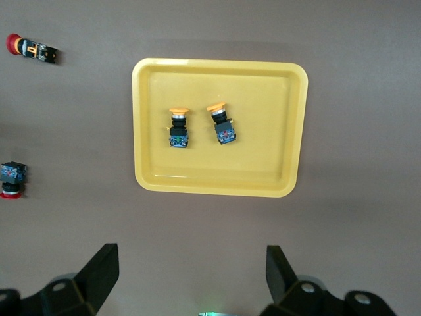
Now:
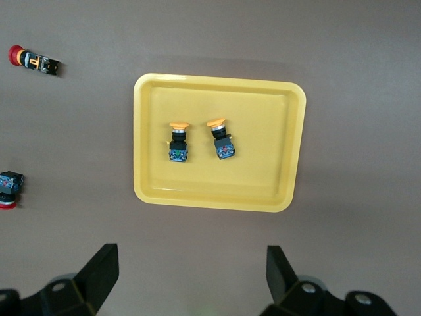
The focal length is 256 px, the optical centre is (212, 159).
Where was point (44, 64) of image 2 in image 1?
[42, 51]
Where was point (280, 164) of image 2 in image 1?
[283, 148]
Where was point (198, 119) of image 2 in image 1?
[199, 104]
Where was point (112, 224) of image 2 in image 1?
[115, 213]
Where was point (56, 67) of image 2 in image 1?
[54, 55]
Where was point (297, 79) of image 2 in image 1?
[299, 59]
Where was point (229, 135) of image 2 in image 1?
[229, 119]
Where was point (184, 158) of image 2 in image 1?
[185, 144]
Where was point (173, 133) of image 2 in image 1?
[173, 119]
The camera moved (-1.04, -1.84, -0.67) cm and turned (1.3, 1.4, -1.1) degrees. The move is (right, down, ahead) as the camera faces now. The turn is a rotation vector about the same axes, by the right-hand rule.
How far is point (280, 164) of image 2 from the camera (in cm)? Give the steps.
Match in image 1: (283, 148)
Lens distortion: small
Corrected for the turn = (283, 148) rotated by (-1.3, -1.4, 1.1) degrees = (276, 155)
Shift in y = 155 − 164 = -9 px, too small to triangulate
Depth by eye ≈ 54.0 cm
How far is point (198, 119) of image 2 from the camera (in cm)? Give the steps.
Match in image 1: (199, 104)
Lens distortion: small
Corrected for the turn = (199, 104) rotated by (-1.3, -1.4, 1.1) degrees = (194, 110)
Shift in y = 110 − 119 = -9 px, too small to triangulate
Depth by eye ≈ 52.4 cm
